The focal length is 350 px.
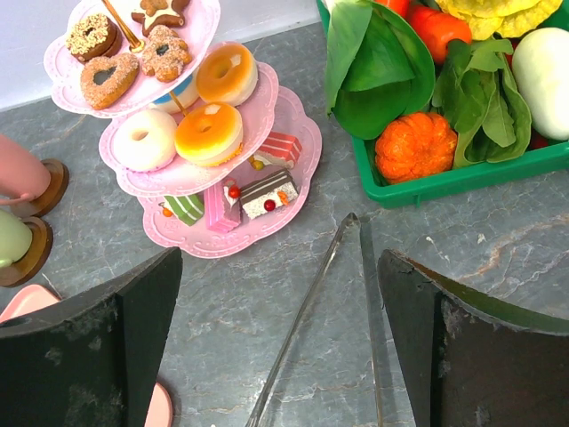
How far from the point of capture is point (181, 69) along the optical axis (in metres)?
0.268

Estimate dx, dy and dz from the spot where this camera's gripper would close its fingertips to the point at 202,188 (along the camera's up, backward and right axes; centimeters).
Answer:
(4.2, -17.2, -7.2)

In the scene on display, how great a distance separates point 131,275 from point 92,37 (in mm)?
261

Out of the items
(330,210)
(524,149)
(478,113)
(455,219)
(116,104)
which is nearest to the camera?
(116,104)

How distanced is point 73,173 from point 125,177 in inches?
11.29

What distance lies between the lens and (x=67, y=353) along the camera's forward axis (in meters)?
0.071

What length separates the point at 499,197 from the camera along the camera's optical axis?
35.3cm

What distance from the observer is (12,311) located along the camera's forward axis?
0.476 metres

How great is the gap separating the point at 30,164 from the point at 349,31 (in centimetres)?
50.3

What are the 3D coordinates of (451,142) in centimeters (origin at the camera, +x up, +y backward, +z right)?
(6.8, -32.7, 15.9)

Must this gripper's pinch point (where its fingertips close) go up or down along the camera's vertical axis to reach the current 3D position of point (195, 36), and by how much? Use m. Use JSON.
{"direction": "up", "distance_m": 0.160}

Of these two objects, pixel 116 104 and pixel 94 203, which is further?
pixel 94 203

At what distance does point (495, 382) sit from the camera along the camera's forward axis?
0.228 feet

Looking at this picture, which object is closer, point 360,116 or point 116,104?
point 116,104

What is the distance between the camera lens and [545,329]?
64 mm

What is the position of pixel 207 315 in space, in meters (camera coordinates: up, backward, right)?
(-0.114, -0.395, -0.086)

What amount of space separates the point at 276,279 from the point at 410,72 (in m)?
0.246

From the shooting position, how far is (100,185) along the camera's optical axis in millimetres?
538

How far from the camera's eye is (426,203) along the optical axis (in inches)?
14.70

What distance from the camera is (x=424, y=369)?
103 mm

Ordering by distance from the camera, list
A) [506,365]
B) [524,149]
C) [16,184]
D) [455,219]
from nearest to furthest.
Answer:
[506,365]
[524,149]
[455,219]
[16,184]

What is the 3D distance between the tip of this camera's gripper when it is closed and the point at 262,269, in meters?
0.254

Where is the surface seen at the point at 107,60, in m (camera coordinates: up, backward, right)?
(0.122, -0.274, -0.140)

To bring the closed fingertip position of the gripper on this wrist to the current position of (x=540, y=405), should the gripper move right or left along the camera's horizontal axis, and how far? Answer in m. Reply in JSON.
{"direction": "right", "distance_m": 0.048}

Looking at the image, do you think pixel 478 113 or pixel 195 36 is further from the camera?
pixel 478 113

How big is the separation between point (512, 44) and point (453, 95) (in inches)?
4.72
